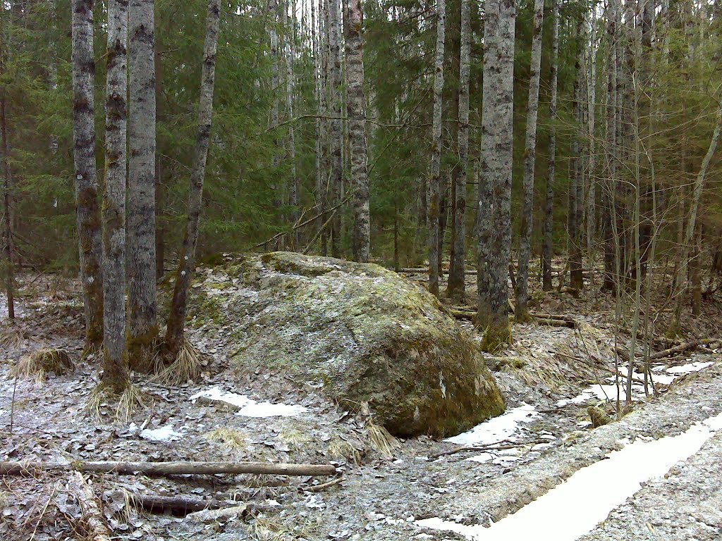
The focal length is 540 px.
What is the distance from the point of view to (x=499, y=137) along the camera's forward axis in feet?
29.7

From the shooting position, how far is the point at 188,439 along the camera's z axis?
5035mm

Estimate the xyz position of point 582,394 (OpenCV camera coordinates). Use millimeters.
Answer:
(3238, 1817, 7949)

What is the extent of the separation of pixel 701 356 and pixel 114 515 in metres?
10.2

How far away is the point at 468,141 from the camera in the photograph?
14.2 metres

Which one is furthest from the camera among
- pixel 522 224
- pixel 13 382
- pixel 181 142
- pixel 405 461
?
pixel 522 224

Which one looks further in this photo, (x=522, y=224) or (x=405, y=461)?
(x=522, y=224)

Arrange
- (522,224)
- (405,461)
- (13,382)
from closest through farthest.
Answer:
(405,461)
(13,382)
(522,224)

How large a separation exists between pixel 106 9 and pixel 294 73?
19230 mm

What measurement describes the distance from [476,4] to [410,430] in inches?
450

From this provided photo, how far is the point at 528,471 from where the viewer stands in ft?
15.0

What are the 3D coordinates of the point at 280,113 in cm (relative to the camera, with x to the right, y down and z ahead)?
(-363, -712, 2470)

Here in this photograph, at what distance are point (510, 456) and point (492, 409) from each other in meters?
1.33

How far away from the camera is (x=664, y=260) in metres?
11.9

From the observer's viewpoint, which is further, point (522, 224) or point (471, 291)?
point (471, 291)

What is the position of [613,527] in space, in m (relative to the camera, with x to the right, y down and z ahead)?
(1.60, 1.63, 3.45)

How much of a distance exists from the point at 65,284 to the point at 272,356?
6992mm

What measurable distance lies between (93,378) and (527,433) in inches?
204

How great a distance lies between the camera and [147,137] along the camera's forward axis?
642 cm

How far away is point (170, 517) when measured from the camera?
3855mm

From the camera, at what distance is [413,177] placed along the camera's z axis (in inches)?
567

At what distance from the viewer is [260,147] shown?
36.3 feet

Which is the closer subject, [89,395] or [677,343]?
[89,395]
